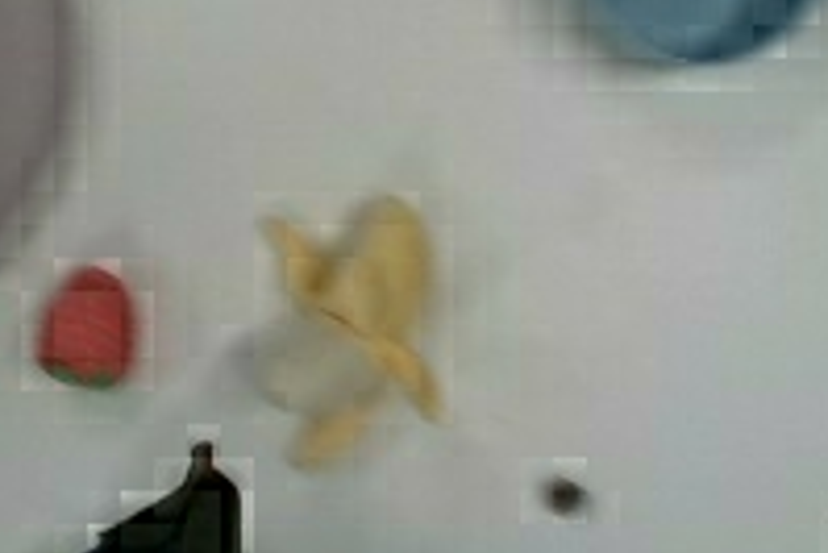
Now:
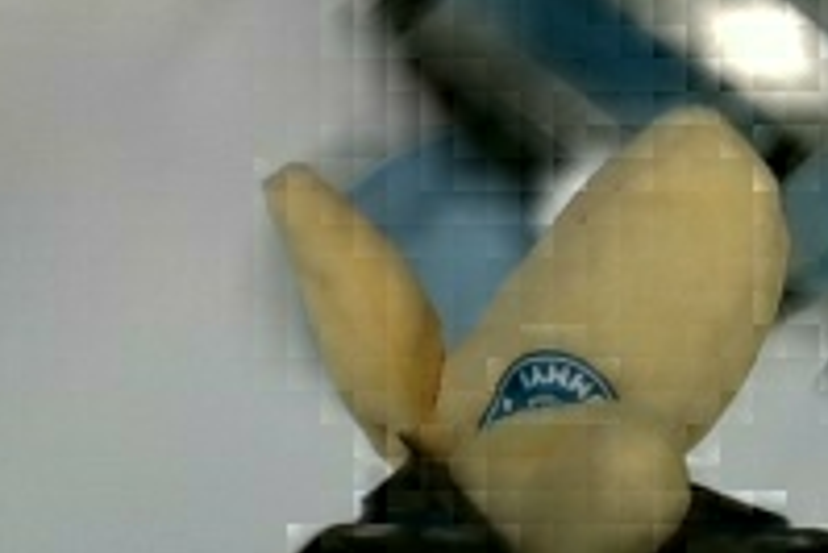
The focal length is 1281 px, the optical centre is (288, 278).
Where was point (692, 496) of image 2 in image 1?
on the gripper
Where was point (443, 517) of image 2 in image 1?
on the gripper
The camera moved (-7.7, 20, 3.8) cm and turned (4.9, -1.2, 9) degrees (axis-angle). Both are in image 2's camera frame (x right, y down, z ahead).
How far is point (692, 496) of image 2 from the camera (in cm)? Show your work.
Match in image 1: it moves with the camera, so can't triangulate
Depth ≈ 15.2 cm
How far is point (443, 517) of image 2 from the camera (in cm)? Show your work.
Match in image 1: it moves with the camera, so can't triangulate
Depth ≈ 14.1 cm
